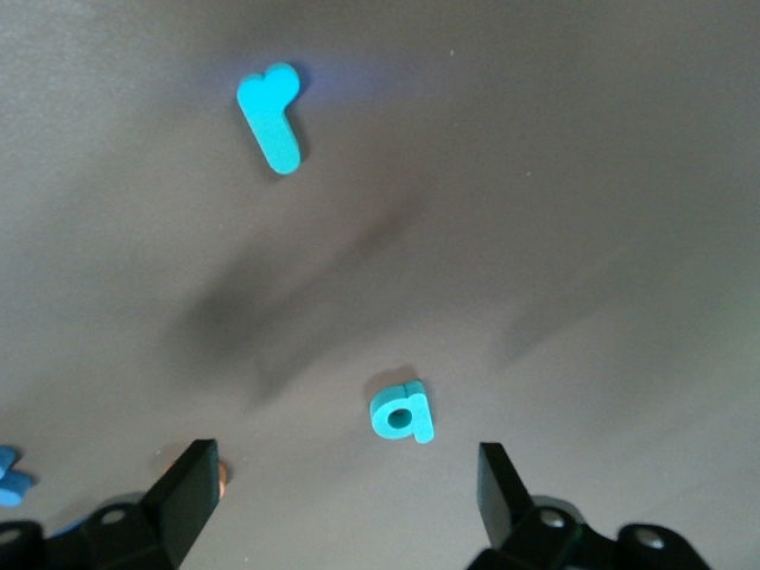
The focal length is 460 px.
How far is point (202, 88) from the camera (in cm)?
12.0
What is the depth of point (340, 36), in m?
0.120
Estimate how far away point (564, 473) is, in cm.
25.2
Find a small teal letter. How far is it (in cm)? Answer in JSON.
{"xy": [399, 409], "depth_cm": 19.6}
